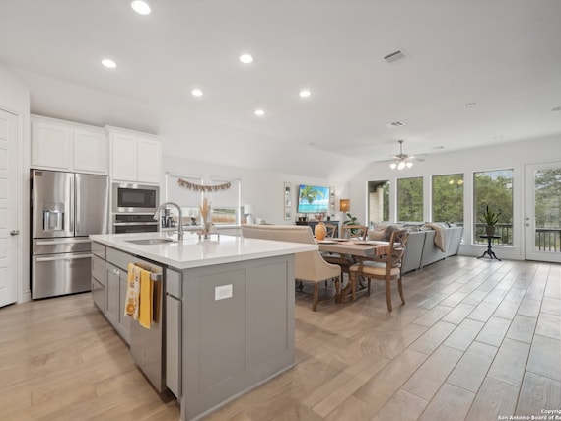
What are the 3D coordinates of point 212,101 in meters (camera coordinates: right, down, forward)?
(-1.04, -1.65, 4.22)

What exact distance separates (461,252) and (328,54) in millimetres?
7077

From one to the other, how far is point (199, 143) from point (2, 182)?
10.4ft

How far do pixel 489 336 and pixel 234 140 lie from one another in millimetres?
5147

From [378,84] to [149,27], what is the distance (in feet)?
8.97

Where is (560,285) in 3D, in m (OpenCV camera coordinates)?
(4.38, 1.17, 4.65)

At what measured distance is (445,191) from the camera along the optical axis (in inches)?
321

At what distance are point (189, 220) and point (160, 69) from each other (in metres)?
3.40

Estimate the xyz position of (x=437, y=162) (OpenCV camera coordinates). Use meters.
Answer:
(4.44, -1.37, 8.26)

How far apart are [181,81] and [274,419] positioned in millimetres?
3665

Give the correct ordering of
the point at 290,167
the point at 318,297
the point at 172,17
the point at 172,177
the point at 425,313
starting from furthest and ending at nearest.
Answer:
the point at 290,167
the point at 172,177
the point at 318,297
the point at 425,313
the point at 172,17

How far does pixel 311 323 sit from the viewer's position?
9.75 ft

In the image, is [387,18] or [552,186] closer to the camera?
[387,18]

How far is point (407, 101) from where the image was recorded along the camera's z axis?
4313mm

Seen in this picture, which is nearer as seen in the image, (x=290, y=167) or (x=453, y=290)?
(x=453, y=290)

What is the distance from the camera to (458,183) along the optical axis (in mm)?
7951

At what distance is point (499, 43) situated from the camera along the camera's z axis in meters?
2.85

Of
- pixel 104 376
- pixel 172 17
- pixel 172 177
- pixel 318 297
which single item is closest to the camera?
pixel 104 376

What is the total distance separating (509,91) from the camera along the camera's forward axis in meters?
4.02

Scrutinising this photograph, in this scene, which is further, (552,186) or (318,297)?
(552,186)

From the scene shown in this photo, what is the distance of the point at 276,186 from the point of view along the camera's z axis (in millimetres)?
7964

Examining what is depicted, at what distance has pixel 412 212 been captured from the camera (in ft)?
28.5

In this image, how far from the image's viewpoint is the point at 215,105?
4.38 metres
